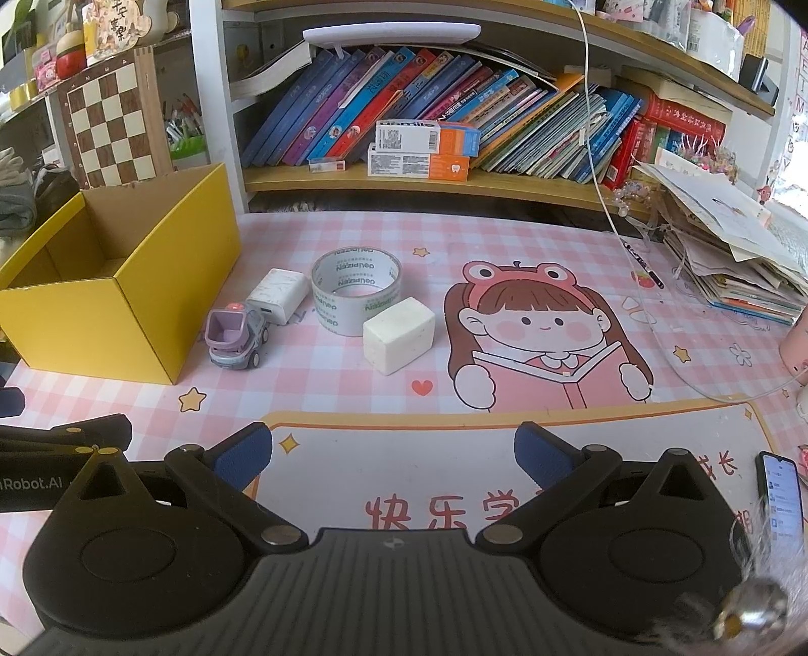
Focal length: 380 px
Question: Planning a pinch grasp on the white block: how wide is it?
[1] 0.067 metres [2] 0.098 metres [3] 0.145 metres
Answer: [1] 0.067 metres

Question: Depth check: which is nearer the camera, the white block or the white charger?
[1] the white charger [2] the white block
Answer: [2] the white block

Question: Which of the low shelf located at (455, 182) and the purple toy truck is the camera farther from?
[1] the low shelf [2] the purple toy truck
Answer: [1] the low shelf

